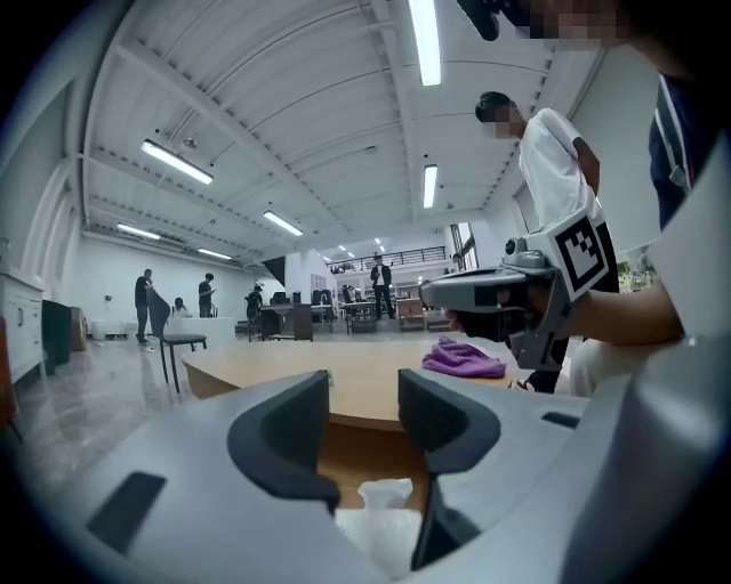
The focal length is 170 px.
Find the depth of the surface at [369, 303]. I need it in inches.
~165.4 in
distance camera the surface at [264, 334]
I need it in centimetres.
~267.1 cm
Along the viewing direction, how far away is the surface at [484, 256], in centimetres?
~426.9 cm
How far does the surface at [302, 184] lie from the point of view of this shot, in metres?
~2.697 m
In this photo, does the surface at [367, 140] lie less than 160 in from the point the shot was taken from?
yes
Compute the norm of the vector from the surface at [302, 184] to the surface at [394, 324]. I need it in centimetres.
~361.3 cm
